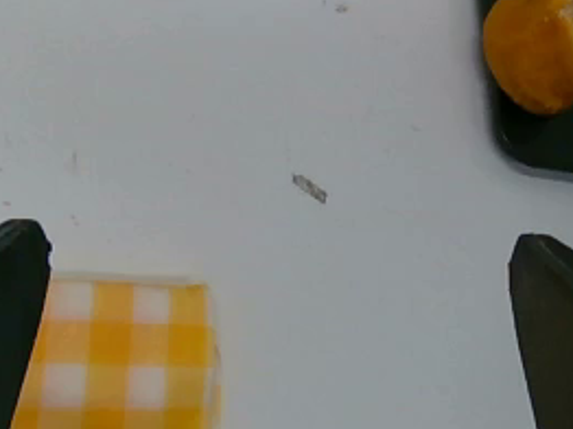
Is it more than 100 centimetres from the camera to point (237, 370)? No
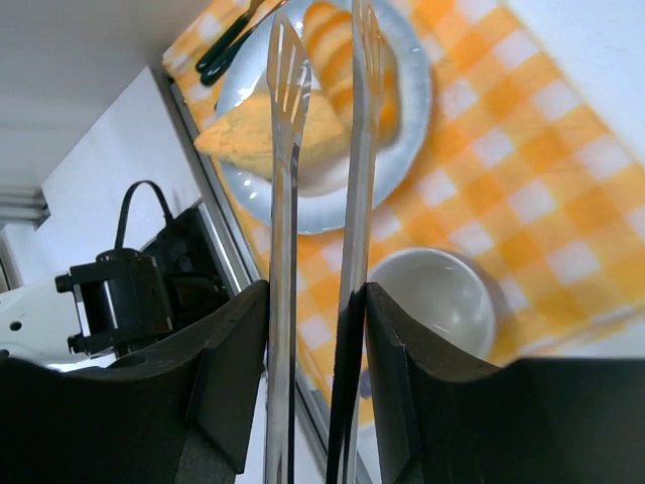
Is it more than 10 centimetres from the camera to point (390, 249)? Yes
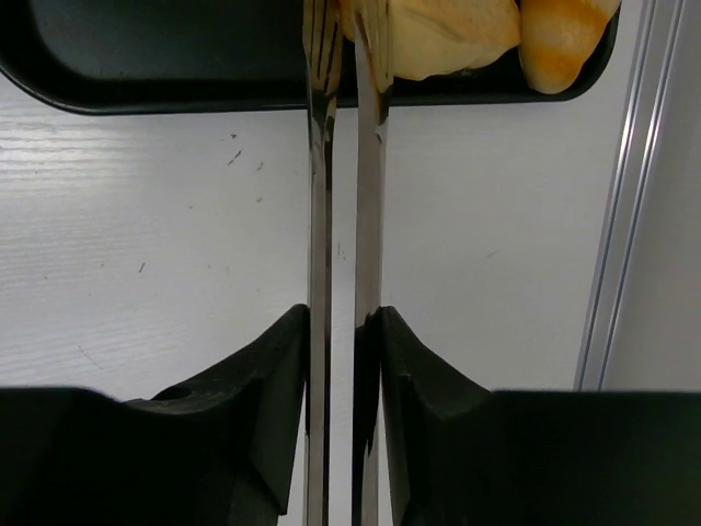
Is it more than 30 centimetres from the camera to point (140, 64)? No
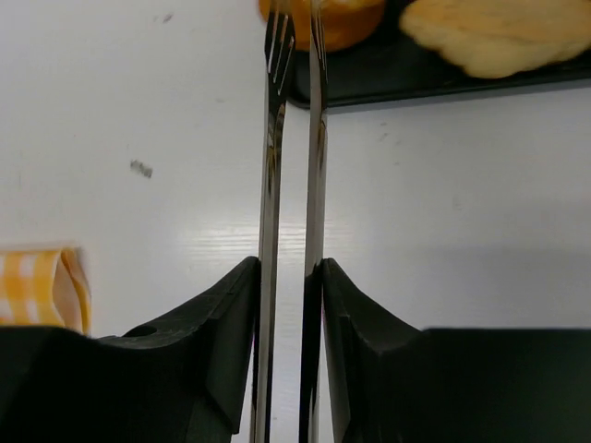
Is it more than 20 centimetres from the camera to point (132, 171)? Yes
